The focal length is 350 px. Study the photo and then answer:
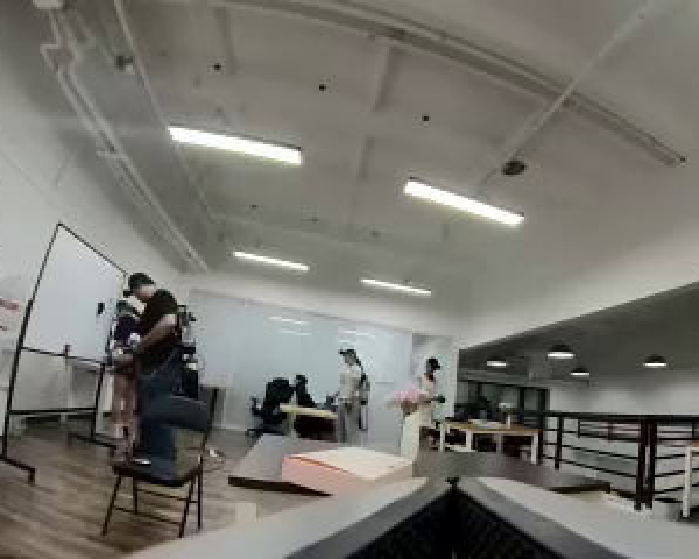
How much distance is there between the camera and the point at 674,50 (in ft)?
5.21

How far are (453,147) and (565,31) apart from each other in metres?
1.87

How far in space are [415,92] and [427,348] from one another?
456.6 centimetres

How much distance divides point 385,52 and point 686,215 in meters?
3.11

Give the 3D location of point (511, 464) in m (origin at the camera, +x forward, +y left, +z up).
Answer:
(1.321, -0.681, -0.836)

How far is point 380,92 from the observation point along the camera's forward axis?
325.2 centimetres

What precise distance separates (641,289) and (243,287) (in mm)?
6356

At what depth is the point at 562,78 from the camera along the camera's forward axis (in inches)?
85.85

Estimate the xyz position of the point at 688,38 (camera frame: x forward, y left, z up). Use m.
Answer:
(1.454, -2.223, 1.817)

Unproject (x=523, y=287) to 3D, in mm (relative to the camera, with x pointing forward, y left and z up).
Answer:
(5011, -2680, -113)

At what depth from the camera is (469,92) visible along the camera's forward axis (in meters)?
2.91

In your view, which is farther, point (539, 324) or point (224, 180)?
point (224, 180)

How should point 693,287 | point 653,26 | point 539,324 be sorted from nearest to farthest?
point 653,26 → point 693,287 → point 539,324

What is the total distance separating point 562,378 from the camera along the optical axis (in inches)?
213.92

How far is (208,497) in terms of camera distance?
8.540 ft

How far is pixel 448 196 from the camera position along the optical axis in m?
3.15

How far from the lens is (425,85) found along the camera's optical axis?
9.863 ft

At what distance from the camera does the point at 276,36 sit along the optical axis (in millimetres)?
2886

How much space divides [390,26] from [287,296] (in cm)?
508.4

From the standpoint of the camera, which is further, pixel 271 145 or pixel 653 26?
pixel 271 145

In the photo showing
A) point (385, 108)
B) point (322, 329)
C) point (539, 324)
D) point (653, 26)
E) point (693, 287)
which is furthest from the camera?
point (322, 329)

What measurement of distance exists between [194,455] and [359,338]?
11.385 feet

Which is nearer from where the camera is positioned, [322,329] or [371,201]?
[371,201]
